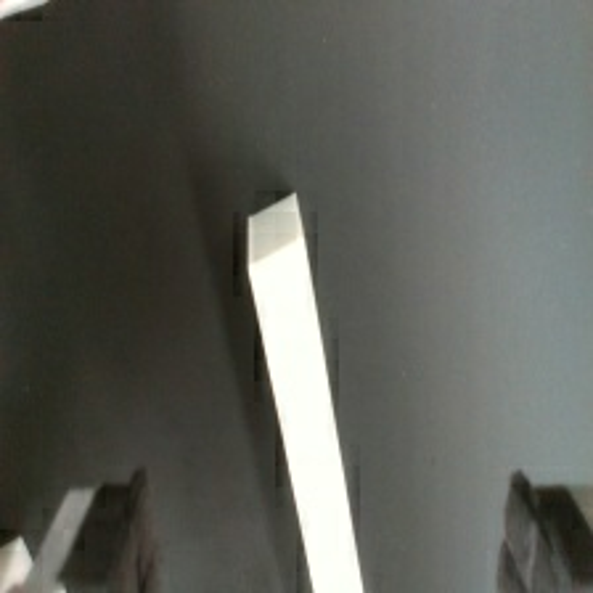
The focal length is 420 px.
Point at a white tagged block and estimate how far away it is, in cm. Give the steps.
Pixel: (281, 281)
Edge pixels: (275, 401), (330, 392)
Span in the image = √((330 - 275)² + (401 - 392)²) = 56 px
Actual span ≈ 2.1 cm
Distance = focal length × actual span / span in the image = 420 × 2.1 / 56 = 15.8 cm
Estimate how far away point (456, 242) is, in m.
0.185
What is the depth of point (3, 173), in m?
0.158
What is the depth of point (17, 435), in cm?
18.3
